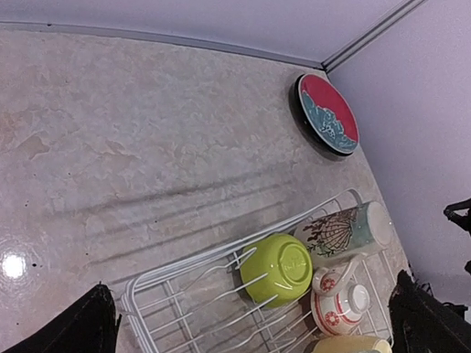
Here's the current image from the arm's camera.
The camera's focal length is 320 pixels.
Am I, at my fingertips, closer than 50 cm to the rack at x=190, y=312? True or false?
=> True
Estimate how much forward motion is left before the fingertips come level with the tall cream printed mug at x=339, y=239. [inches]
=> About 10.6 in
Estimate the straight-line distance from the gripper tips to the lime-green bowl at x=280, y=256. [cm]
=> About 32.9 cm
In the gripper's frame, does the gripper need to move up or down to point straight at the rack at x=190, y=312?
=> Down
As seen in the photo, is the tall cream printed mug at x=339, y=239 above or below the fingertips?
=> Above
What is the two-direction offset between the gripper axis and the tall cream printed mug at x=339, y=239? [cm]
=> 13.2 cm to the right; 22.9 cm down
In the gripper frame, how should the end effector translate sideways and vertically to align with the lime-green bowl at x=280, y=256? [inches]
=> 1.7 in to the right; 8.8 in down
